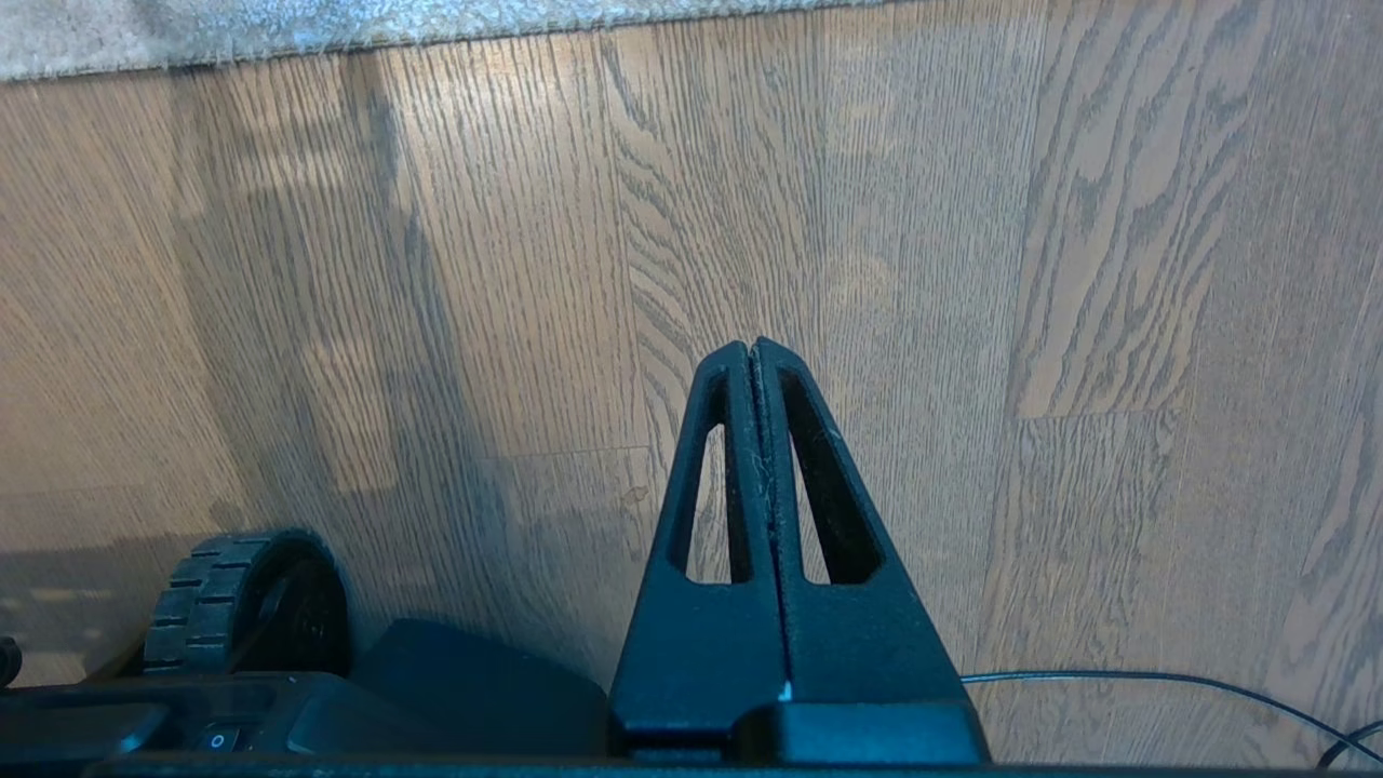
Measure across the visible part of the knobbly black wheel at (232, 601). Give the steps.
Real span ≈ 12.8 cm
Opposite edges: (158, 601), (345, 601)
Apparent span = 345 - 158 = 187 px
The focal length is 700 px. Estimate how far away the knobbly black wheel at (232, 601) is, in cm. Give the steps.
Distance from the camera = focal length · real span / apparent span = 700 · 12.8 / 187 = 47.9 cm
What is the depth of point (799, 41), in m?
0.39
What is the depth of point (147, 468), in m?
0.51
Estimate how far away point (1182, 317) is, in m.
0.45
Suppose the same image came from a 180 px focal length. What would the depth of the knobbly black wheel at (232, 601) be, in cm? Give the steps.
Distance from the camera = focal length · real span / apparent span = 180 · 12.8 / 187 = 12.3 cm
